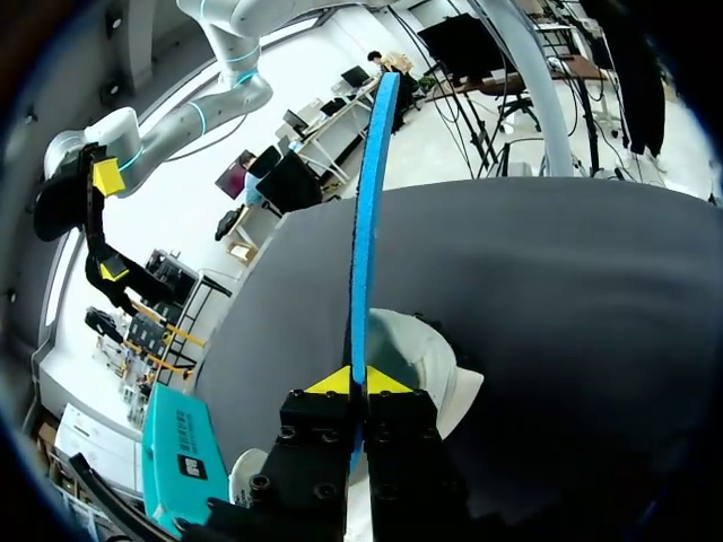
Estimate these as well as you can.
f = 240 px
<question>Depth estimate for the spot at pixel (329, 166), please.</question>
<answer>Looks like 308.5 cm.</answer>
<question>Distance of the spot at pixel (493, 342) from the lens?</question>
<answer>Approximately 19.0 cm.</answer>
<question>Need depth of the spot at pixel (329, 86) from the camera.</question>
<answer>Estimated at 305.5 cm.</answer>
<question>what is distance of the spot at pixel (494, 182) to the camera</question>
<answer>It's roughly 29.4 cm from the lens.</answer>
